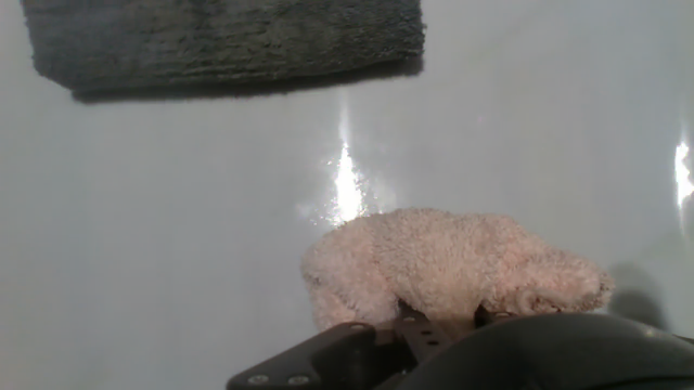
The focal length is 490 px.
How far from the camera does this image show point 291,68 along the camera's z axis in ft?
0.792

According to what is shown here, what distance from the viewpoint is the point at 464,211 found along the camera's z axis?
0.254 meters

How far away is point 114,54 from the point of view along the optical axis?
0.233m

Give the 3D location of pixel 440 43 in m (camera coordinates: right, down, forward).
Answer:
(0.047, -0.083, 0.266)

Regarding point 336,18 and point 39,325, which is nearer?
point 336,18

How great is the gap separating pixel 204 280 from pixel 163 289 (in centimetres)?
2.2

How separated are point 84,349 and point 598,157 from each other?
0.281 meters

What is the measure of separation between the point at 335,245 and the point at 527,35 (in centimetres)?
17.6

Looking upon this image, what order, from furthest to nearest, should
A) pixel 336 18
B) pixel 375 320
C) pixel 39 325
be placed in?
pixel 39 325 > pixel 336 18 > pixel 375 320

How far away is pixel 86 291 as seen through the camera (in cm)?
25.4

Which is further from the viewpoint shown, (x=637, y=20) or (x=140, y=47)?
(x=637, y=20)

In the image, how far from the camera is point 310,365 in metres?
0.105

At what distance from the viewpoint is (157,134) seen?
0.264 m

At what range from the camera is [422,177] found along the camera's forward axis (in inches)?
10.12

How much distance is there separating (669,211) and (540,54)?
0.104 meters

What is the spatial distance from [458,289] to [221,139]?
0.547 ft

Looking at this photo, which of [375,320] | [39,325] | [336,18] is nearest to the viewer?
[375,320]

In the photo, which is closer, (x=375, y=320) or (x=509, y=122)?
(x=375, y=320)

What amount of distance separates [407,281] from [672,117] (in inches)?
7.71

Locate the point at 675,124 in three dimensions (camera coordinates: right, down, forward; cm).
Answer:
(16.7, -3.8, 25.5)

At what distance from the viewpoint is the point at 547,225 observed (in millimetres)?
251

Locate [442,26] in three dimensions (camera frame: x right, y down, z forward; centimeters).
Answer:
(4.8, -9.3, 26.7)

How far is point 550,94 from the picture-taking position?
26.0cm
